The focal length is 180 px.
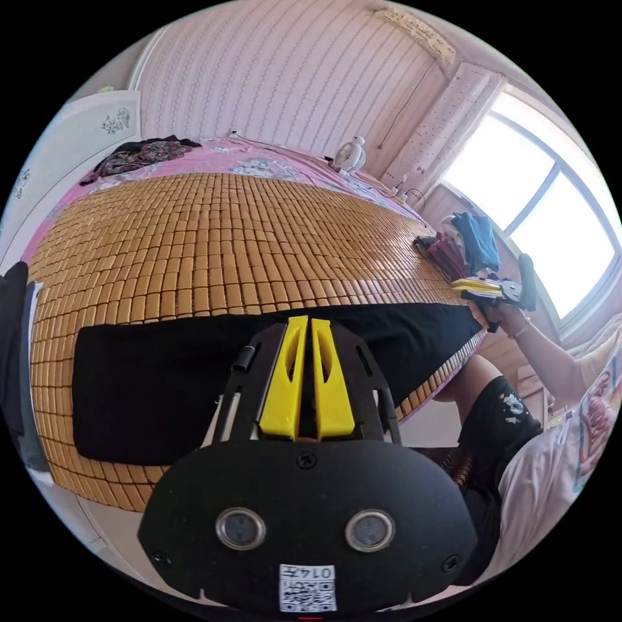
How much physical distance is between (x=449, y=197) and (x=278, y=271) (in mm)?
2036

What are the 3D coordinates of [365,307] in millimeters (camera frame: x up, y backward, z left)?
(18, -343, -103)

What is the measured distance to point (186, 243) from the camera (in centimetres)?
27.7

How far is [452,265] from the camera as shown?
0.594 m

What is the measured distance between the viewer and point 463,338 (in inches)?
17.64

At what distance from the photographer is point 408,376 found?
287mm

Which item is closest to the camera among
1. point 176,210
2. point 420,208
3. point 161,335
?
point 161,335

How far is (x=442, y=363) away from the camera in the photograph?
34.5 centimetres

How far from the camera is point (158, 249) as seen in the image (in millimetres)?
248

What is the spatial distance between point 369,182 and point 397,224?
2.526 ft

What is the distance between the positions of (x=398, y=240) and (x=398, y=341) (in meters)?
0.520

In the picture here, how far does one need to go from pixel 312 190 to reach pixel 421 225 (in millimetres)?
873

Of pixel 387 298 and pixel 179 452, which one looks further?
pixel 387 298

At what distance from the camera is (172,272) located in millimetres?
233

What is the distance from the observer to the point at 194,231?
11.74 inches

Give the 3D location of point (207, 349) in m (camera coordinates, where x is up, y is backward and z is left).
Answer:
(-0.038, -0.191, 0.124)

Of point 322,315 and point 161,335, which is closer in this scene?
point 161,335

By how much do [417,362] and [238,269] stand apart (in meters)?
0.368

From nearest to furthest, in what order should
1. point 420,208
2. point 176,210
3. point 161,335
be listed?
1. point 161,335
2. point 176,210
3. point 420,208

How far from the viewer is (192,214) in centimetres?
32.1

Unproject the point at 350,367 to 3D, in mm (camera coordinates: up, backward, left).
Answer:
(-24, -84, -18)

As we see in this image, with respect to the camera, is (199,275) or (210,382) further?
(199,275)

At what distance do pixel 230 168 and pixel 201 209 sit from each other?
1.328 ft
